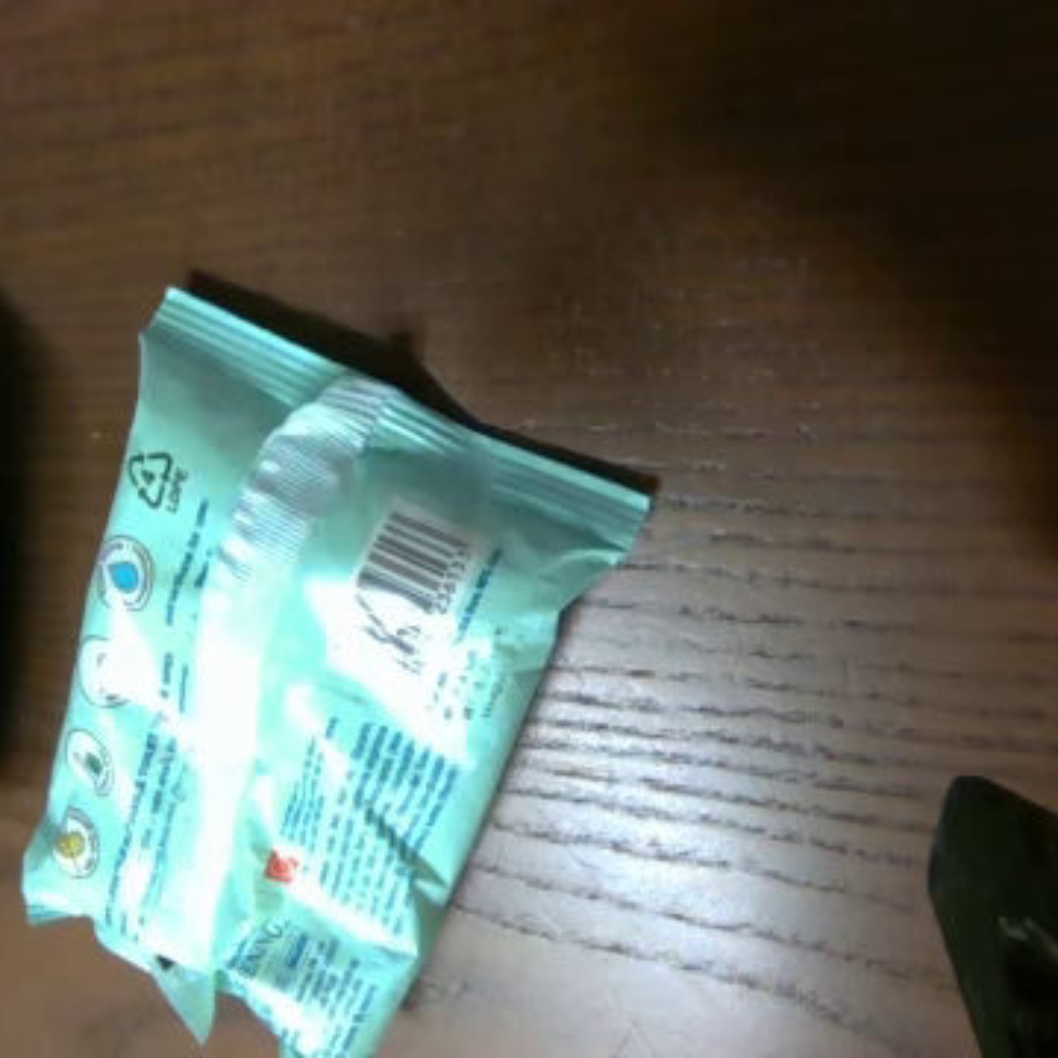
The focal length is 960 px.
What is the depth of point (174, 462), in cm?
15.1
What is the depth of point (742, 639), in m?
0.140
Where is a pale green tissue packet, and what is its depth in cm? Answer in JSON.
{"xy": [348, 556], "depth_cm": 14.1}
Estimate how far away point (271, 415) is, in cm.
14.8
